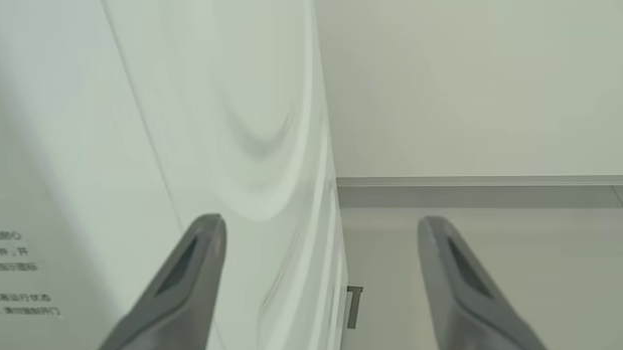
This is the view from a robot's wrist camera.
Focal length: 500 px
Looking through the camera, the point at x=273, y=337 is about 338 mm away.
Comparing how far the point at x=286, y=175 and the point at x=554, y=88 are from the camera, the farther is the point at x=554, y=88.
Between the point at x=196, y=321 and the point at x=344, y=184, the object deeper in the scene is the point at x=344, y=184.
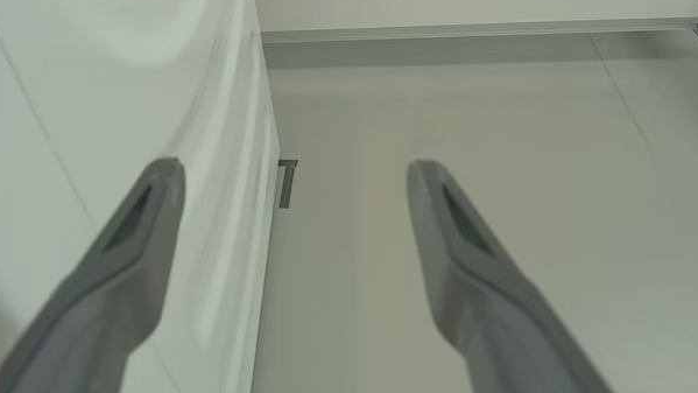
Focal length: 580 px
Looking through the camera, the point at x=99, y=46 is about 227 mm away.
Comparing how far the point at x=557, y=117 and the point at x=513, y=372 are from the camera, the farther is the point at x=557, y=117.
Between the point at x=559, y=56 and the point at x=75, y=138, the object deeper in the scene is the point at x=559, y=56.
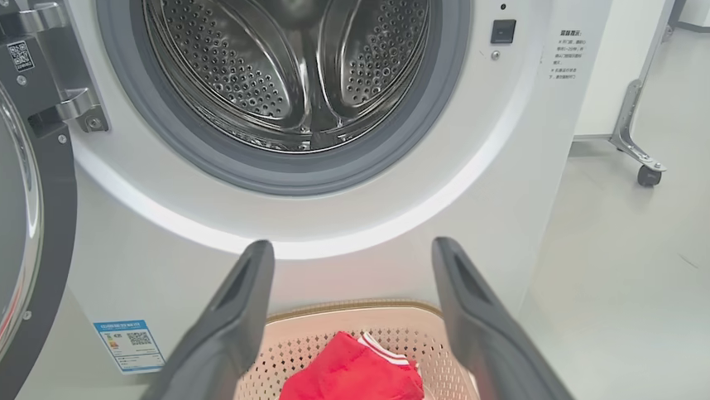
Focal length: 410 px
Looking through the camera, the point at x=630, y=85 is about 1139 mm away.
Comparing how far the point at x=620, y=128 and the point at x=58, y=50 are from the camera, the farther is the point at x=620, y=128.
Between the point at x=544, y=74 and the point at x=306, y=276, the object deeper in the scene is the point at x=306, y=276.
